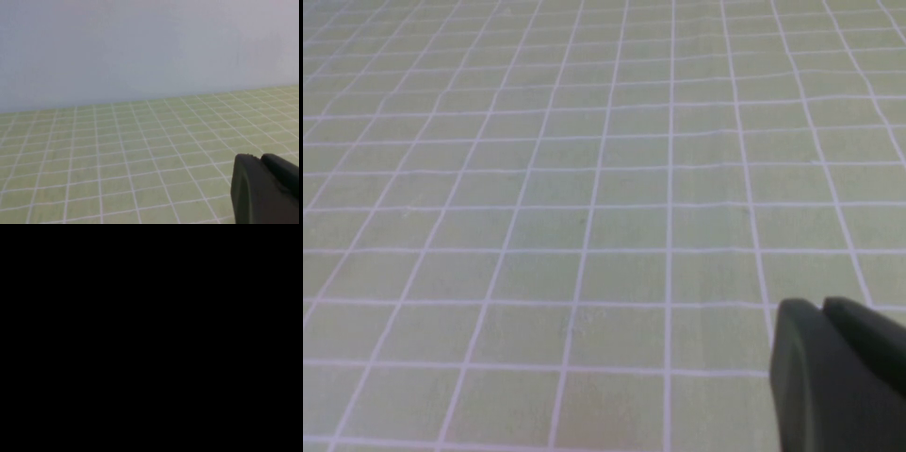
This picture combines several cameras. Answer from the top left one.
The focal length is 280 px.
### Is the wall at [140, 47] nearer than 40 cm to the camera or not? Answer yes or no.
No.

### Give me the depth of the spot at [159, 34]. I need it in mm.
697 mm.

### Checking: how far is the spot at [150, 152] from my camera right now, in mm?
508 mm.

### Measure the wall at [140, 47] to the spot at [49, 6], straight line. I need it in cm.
22.5 cm.

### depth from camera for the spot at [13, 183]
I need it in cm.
43.8 cm.

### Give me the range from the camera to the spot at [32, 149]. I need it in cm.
53.7 cm.

